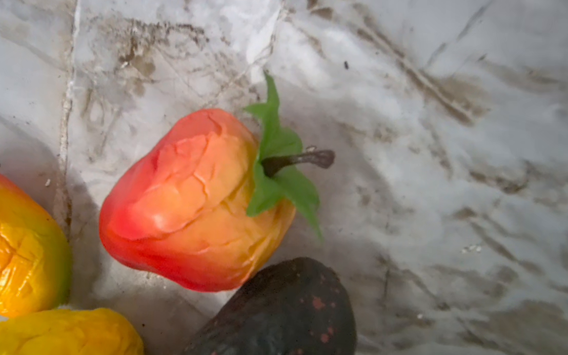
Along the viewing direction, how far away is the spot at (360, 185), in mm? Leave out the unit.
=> 133
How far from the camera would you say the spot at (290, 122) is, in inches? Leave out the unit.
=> 5.5
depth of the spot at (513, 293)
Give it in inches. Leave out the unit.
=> 4.8
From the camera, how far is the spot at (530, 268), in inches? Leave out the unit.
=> 4.8
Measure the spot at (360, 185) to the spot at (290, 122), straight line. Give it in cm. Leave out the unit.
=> 3.5
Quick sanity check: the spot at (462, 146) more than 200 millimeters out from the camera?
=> no
